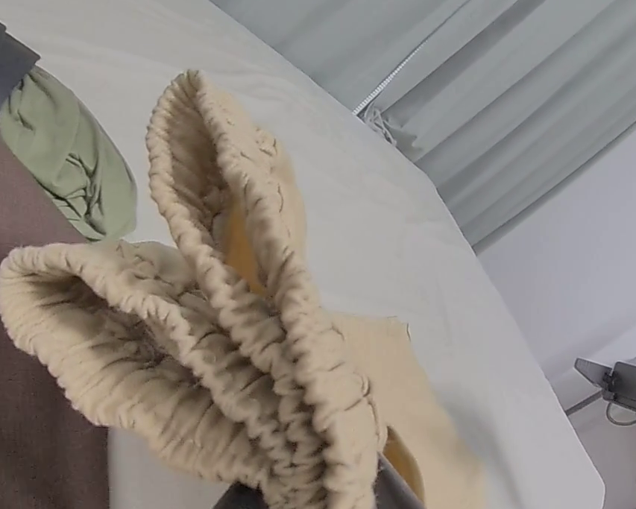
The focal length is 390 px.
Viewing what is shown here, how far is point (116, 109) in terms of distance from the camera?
0.34 meters

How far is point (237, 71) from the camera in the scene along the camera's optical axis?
69.4 cm

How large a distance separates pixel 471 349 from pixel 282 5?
108.3 centimetres

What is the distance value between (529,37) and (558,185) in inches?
42.61

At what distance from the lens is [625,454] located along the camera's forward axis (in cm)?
190.9

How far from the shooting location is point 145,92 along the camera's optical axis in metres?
0.40

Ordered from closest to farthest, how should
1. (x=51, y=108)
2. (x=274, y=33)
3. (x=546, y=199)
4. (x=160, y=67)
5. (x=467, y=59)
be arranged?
(x=51, y=108) < (x=160, y=67) < (x=274, y=33) < (x=467, y=59) < (x=546, y=199)

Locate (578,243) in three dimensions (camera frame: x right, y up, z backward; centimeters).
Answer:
(147.0, 5.9, -194.4)

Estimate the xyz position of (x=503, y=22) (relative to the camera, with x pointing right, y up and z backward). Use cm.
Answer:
(69.5, 86.0, -122.5)

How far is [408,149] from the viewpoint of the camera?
164.0 centimetres

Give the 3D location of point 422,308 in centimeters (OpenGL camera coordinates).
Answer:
(17.1, -8.9, -62.2)

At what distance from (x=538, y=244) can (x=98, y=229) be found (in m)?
2.35

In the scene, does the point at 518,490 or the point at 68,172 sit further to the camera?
the point at 518,490

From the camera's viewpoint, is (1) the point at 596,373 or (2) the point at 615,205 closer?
(1) the point at 596,373

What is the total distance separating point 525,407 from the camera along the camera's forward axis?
0.73m

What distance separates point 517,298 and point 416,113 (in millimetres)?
1296

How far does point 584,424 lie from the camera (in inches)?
84.02

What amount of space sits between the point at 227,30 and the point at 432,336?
32.93 inches

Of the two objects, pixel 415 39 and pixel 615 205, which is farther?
pixel 615 205

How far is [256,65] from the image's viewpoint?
0.82 metres

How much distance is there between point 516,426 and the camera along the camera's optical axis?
0.62 meters

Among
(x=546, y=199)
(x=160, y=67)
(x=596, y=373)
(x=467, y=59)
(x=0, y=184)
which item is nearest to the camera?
(x=0, y=184)

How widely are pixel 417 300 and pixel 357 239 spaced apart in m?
0.15
